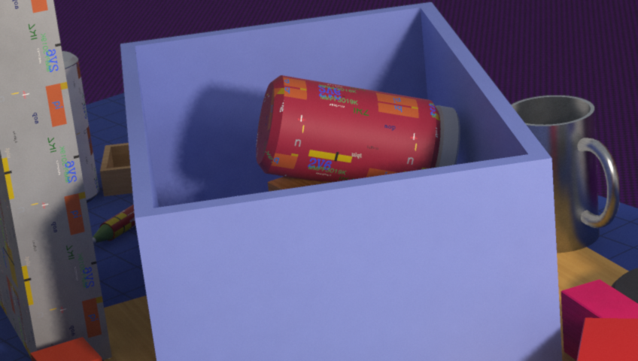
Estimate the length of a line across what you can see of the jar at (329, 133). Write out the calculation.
Real size: about 14.9 cm
Opposite edges: (258, 121), (457, 155)
Size in the image = sqrt((457 - 258)^2 + (155 - 121)^2) = 202 px
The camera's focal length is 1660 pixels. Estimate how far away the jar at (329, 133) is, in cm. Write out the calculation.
Depth = focal length * real size / size in the image = 1660 * 14.9 / 202 = 122.4 cm
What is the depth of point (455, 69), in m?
1.25
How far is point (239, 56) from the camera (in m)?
1.37
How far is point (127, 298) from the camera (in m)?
1.31
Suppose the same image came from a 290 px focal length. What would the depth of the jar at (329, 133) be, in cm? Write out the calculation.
Depth = focal length * real size / size in the image = 290 * 14.9 / 202 = 21.4 cm
